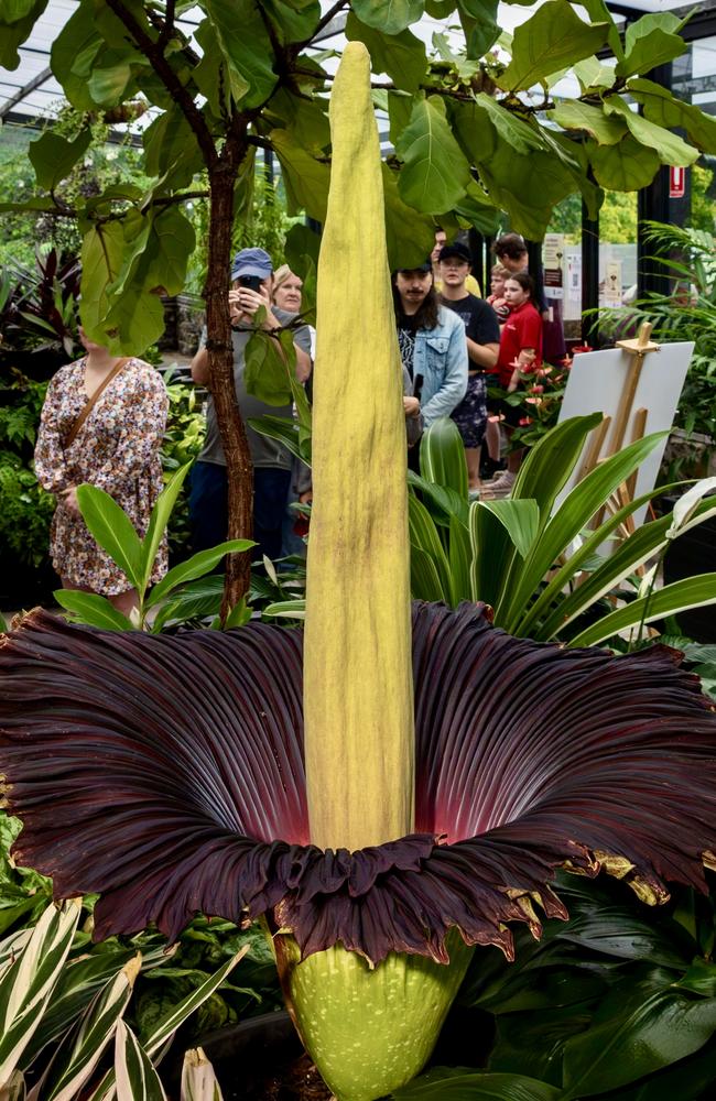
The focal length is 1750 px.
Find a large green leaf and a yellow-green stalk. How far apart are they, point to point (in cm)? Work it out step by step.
Large green leaf: pixel (571, 525), depth ≈ 368.2 cm
Yellow-green stalk: pixel (359, 510), depth ≈ 277.0 cm
Offset across the image ≈ 44.6 cm
Depth offset = 368.2 - 277.0 = 91.2 cm
Total distance = √(offset across the image² + depth offset²) = √(44.6² + 91.2²) = 101.5 cm
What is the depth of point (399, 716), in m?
2.819
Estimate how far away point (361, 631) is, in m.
2.794
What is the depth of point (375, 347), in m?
2.750
